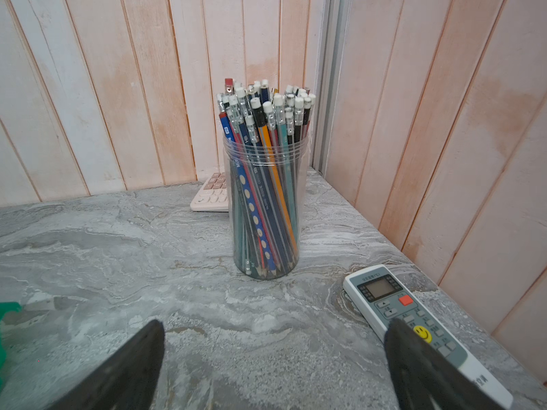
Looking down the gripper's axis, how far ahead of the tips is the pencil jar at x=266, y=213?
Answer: About 0.137 metres along the axis.
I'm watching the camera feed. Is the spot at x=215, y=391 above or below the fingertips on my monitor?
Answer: The spot at x=215, y=391 appears below the fingertips in the shot.
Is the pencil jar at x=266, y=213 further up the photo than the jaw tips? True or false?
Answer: True.
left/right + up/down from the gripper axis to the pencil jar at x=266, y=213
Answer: Go 0.004 metres to the left and 0.025 metres down.
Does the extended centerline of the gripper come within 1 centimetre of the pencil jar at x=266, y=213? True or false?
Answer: false
